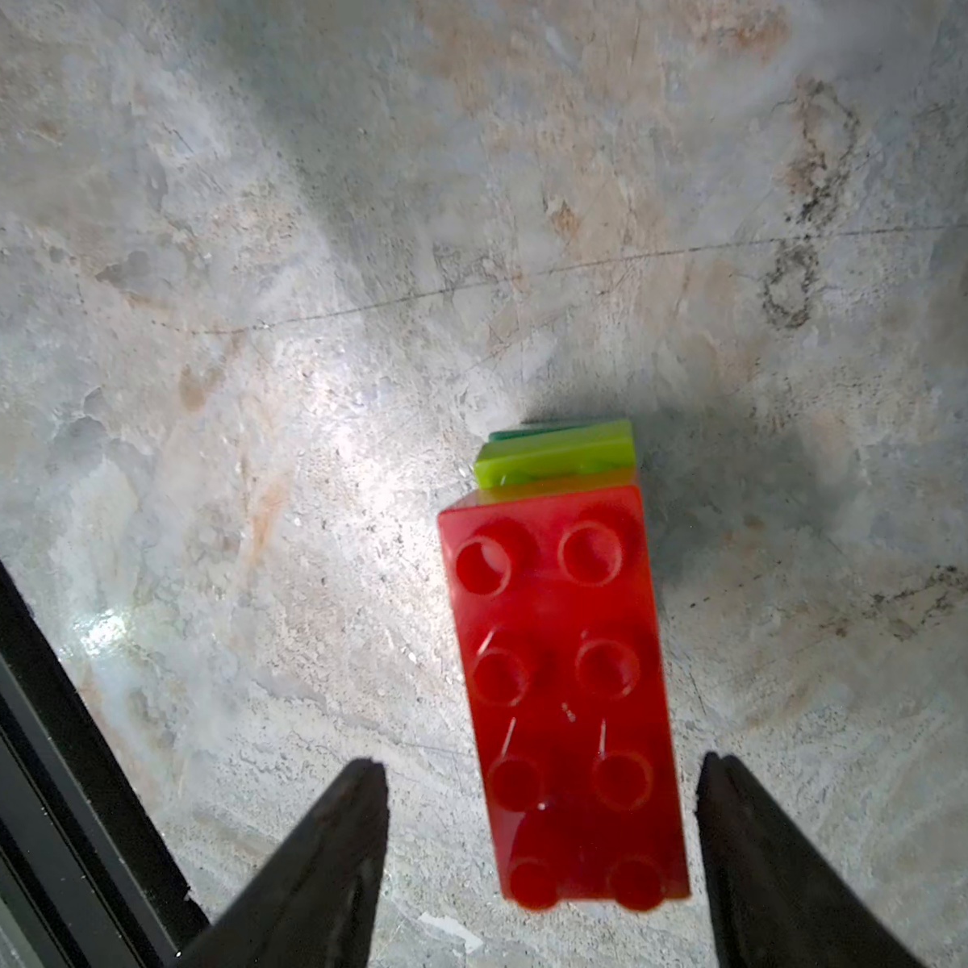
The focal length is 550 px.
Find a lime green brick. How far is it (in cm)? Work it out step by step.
Pixel: (595, 448)
Opposite edges: (473, 465), (633, 442)
Size in pixels = sqrt((633 - 473)^2 + (465 - 442)^2) = 162 px
Real size: about 3.4 cm
Depth = focal length * real size / size in pixels = 550 * 3.4 / 162 = 11.5 cm
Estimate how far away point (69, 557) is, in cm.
17.9
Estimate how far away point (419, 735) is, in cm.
17.4
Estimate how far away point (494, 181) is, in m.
0.144
